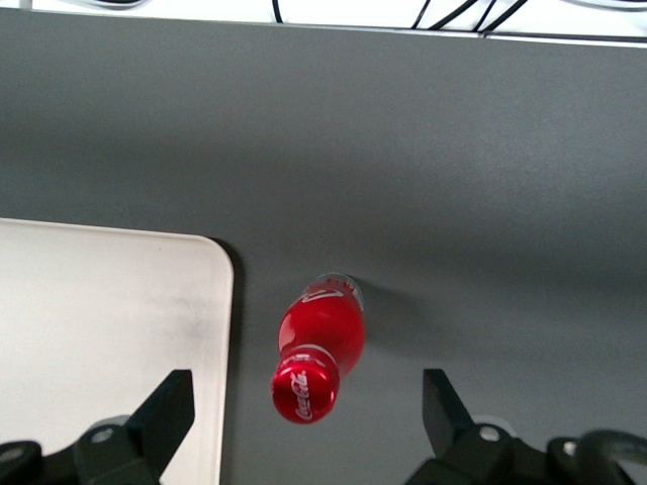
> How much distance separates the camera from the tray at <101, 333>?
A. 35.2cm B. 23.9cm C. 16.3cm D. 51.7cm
A.
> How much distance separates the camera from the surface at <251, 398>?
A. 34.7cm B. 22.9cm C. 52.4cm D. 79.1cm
A.
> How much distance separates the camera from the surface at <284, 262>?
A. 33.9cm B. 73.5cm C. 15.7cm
A.
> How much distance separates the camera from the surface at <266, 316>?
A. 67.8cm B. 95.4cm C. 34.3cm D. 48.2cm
C.
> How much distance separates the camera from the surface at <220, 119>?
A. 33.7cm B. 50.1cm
A.
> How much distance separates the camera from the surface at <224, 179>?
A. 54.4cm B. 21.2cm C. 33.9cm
C.
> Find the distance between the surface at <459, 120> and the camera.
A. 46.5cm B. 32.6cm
B.
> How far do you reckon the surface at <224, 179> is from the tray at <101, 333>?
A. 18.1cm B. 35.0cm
A.
